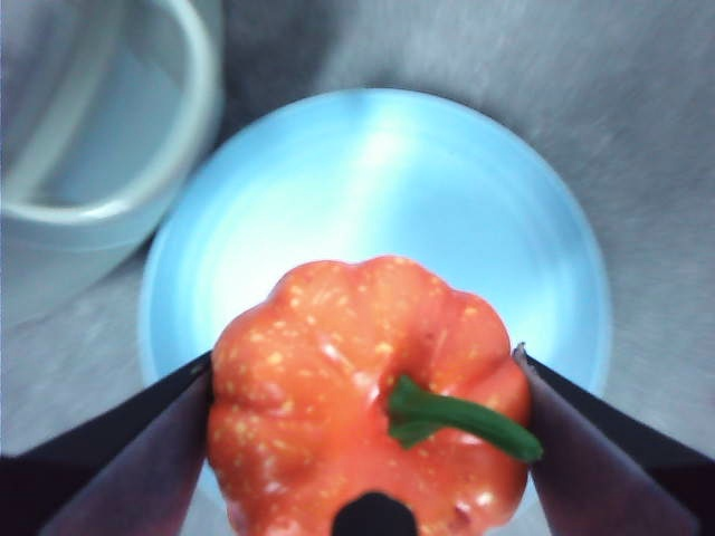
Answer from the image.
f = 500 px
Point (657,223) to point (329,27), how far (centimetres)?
Around 18.9 centimetres

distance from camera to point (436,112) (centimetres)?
Around 22.6 centimetres

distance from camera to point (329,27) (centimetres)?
Around 24.9 centimetres

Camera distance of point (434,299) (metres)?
Around 0.115 metres

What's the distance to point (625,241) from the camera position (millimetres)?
Around 251 millimetres

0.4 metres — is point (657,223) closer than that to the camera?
Yes

